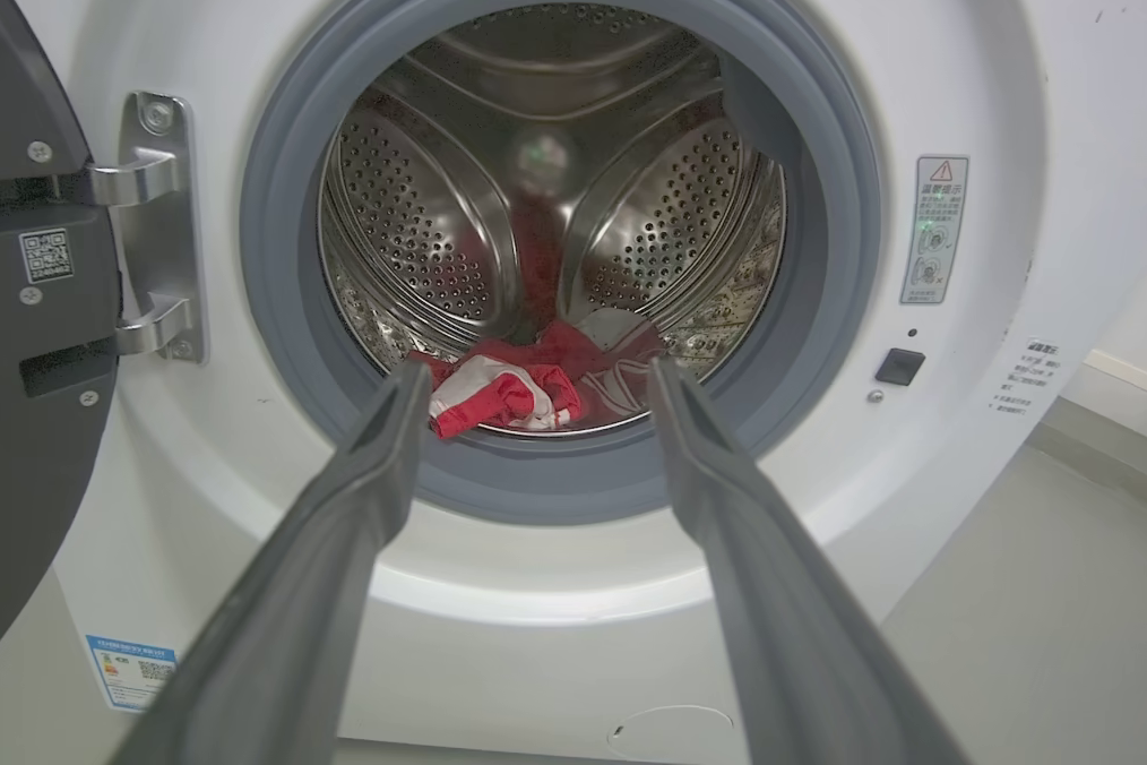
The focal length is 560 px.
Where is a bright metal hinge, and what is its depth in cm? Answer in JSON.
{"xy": [144, 189], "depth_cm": 24.8}
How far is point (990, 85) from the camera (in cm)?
25.4
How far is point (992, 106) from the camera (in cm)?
26.0
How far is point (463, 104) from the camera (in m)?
0.60
